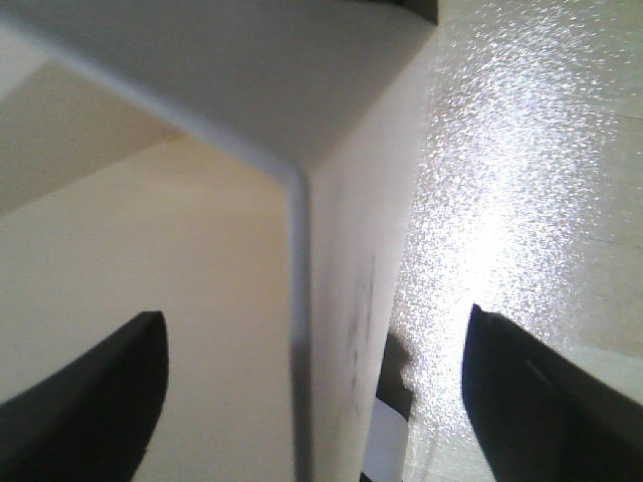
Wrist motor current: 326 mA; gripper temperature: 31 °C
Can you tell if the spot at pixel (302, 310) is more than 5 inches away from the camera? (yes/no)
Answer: no
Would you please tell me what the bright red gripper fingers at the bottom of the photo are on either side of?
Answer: The fingers are black, not red; a pale edge.
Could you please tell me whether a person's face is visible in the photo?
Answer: No, there is no person's face in the photo.
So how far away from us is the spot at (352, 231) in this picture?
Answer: 3.9 inches
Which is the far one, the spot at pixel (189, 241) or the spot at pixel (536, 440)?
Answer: the spot at pixel (189, 241)
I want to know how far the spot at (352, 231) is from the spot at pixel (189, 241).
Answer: 12.4 inches
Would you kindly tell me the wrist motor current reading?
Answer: The wrist motor current is 326 mA.
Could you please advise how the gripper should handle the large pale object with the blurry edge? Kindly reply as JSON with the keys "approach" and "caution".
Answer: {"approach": "move in slowly with the jaws open on either side of the edge, then close gently", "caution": "avoid bumping the object, as it is very near the camera"}
